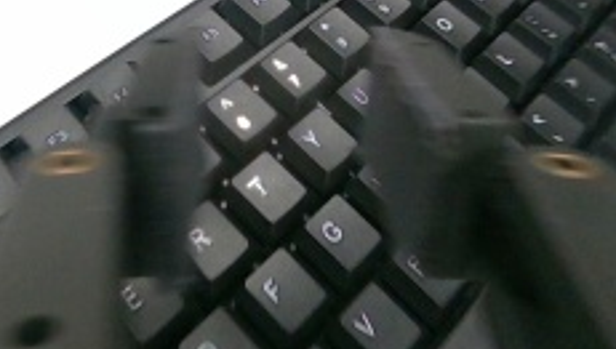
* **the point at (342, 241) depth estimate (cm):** 13.2
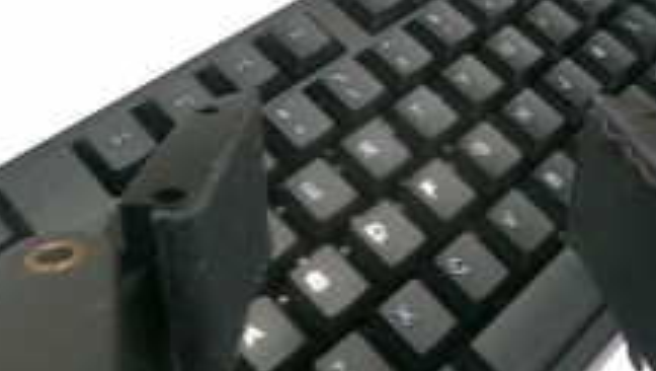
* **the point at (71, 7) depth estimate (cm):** 21.4
